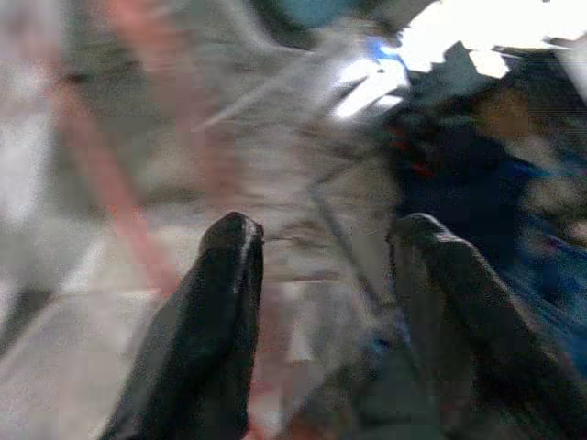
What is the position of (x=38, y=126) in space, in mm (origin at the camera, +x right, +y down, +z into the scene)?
(-594, -208, 856)

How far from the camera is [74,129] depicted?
909mm

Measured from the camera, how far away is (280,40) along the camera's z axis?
40.11 inches

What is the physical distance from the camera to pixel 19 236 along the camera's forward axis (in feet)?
2.558

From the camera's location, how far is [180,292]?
6.6 cm

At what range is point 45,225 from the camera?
31.80 inches

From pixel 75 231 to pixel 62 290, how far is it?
13.2 cm

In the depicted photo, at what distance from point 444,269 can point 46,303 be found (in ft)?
3.001

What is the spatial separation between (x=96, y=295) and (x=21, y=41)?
2.074 feet

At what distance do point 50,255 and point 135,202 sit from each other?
0.745 ft

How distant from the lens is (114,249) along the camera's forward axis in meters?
0.874

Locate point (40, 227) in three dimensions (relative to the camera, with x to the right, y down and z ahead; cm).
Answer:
(-55.3, 2.5, 80.3)

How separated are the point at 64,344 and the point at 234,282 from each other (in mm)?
887

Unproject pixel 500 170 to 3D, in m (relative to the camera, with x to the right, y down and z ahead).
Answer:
(0.459, -0.104, 0.825)

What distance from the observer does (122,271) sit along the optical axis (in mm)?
868

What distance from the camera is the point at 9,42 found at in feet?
2.849

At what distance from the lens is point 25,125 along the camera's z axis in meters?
0.838

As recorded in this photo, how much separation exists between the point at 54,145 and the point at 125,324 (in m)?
0.452
